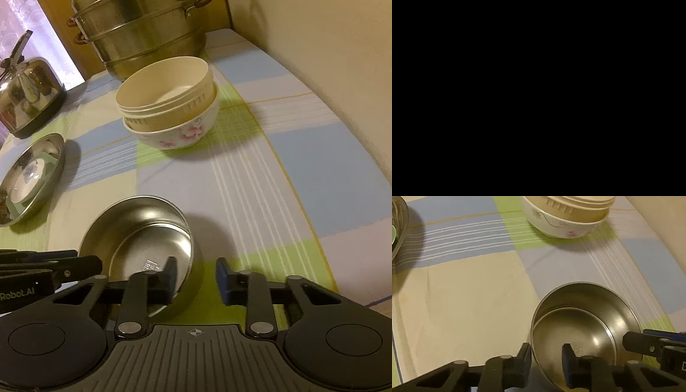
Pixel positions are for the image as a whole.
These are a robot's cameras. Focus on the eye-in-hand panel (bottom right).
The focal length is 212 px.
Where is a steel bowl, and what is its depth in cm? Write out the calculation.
Location: (581, 331)
Edge pixels: (539, 367), (625, 302)
Size in the image = sqrt((625 - 539)^2 + (367 - 302)^2) = 108 px
True size ≈ 10.6 cm
Depth = focal length * true size / size in the image = 212 * 10.6 / 108 = 20.8 cm
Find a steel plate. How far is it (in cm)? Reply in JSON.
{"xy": [401, 211], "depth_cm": 21.4}
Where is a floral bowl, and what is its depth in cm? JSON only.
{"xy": [561, 227], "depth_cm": 23.3}
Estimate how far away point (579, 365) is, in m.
0.104
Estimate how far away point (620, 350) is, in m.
0.207
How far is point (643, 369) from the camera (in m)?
0.086
